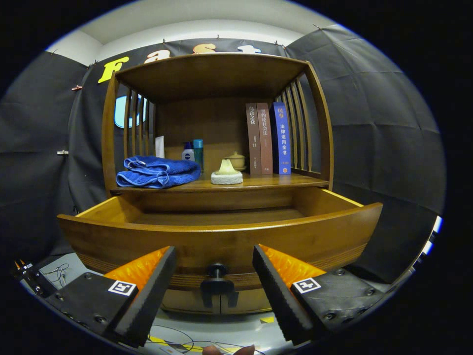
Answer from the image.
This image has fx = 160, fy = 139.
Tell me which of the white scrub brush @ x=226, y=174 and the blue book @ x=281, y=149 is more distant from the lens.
The blue book.
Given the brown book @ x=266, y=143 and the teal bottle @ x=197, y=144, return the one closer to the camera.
The brown book.
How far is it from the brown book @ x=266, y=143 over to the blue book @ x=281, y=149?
5.2cm.
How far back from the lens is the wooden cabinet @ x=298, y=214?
38.5cm.
